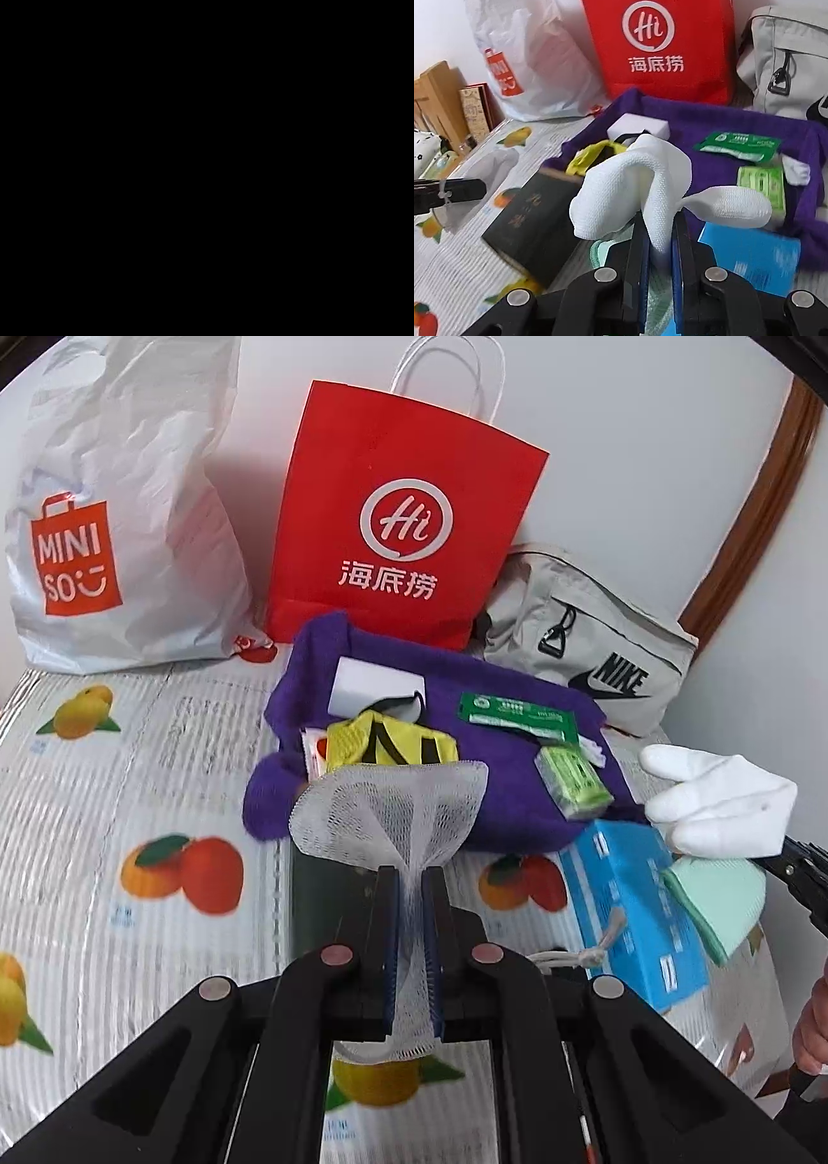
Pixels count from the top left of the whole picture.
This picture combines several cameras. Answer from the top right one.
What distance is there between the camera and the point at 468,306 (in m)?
0.28

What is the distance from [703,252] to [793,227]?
0.662 ft

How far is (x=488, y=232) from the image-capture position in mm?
282

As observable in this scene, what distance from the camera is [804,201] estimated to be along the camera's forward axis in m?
0.24

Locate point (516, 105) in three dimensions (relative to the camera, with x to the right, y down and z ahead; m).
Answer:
(-0.216, -0.123, 0.532)

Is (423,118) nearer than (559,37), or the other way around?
(559,37)

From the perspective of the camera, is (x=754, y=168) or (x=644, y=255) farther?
(x=754, y=168)

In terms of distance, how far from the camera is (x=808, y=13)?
10.67 inches

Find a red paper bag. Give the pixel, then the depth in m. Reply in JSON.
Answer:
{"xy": [659, 30], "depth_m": 0.383}

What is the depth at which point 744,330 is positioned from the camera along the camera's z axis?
0.171 feet

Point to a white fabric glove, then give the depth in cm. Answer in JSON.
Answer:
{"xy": [637, 189], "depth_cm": 10.7}

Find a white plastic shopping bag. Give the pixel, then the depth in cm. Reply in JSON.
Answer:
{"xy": [519, 44], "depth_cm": 41.7}

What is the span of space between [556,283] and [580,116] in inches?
13.23

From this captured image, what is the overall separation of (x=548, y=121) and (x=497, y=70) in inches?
5.87

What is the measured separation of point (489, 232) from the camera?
0.28 metres

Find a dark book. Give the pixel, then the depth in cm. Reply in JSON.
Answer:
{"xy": [536, 225], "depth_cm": 27.2}

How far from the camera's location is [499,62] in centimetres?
44.9

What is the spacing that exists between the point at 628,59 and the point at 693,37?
12.1cm

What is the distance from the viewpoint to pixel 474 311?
0.897ft

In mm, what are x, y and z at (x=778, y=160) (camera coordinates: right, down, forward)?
(186, -7, 296)

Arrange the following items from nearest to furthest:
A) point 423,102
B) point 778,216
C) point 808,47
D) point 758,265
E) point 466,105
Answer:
point 758,265 → point 778,216 → point 808,47 → point 466,105 → point 423,102
